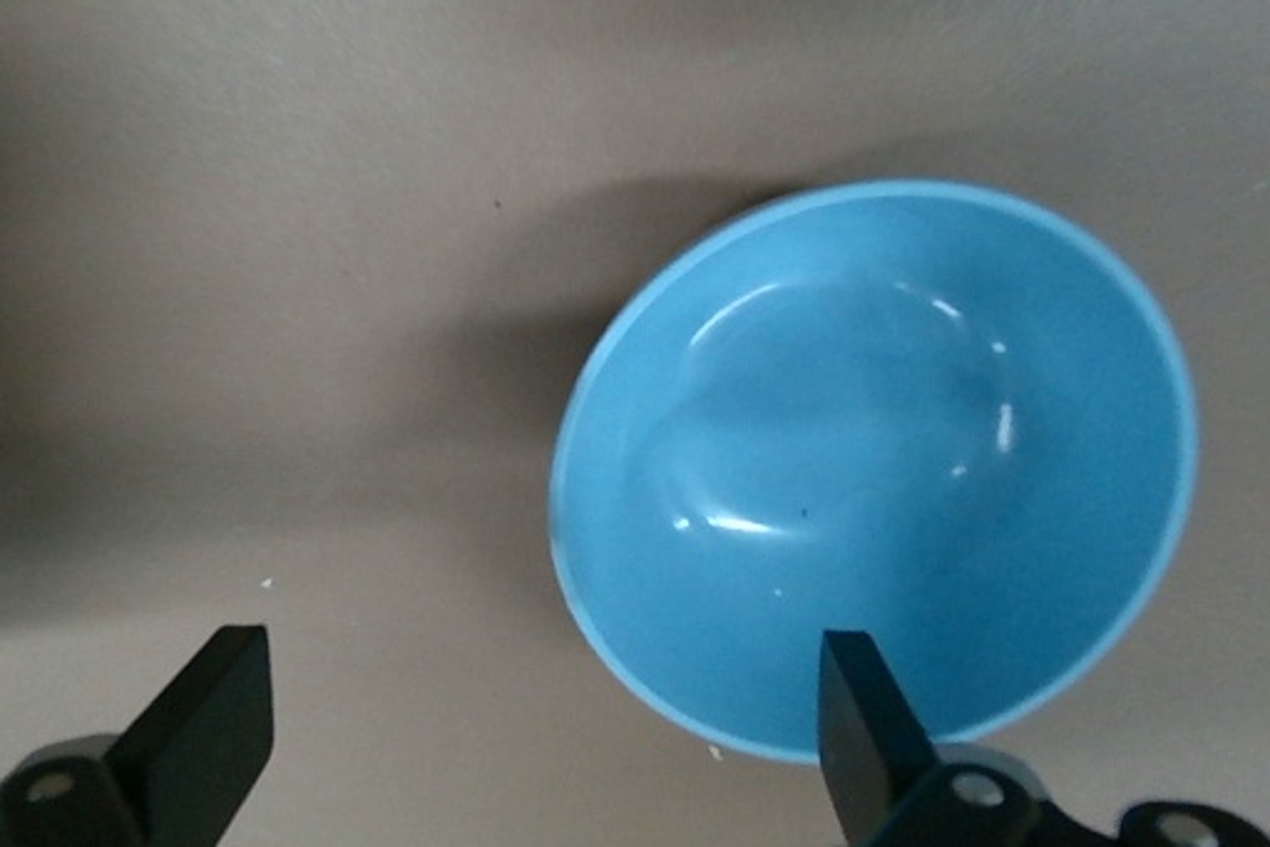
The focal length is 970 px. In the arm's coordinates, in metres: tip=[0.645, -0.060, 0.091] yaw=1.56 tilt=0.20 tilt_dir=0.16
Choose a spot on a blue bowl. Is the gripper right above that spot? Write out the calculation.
Blue bowl: at (890, 413)
Going straight down, the gripper lands at: (548, 553)
Offset right in the picture: about 0.086 m
Offset up in the picture: about 0.014 m
Picture right, in the arm's axes = (cos(yaw), sin(yaw)) = (cos(1.56), sin(1.56)) = (0.011, 1.000)
Picture up, in the arm's axes = (-sin(yaw), cos(yaw)) = (-1.000, 0.011)
Move = offset right * picture right + offset up * picture up = 0.086 * (0.011, 1.000) + 0.014 * (-1.000, 0.011) = (-0.013, 0.086) m
New position = tip + move = (0.645, -0.060) + (-0.013, 0.086) = (0.632, 0.026) m
Length of the move = sqrt((-0.013)^2 + 0.086^2) = 0.087 m
Lined up (within 0.02 m)? 0.087 >= 0.02, so no
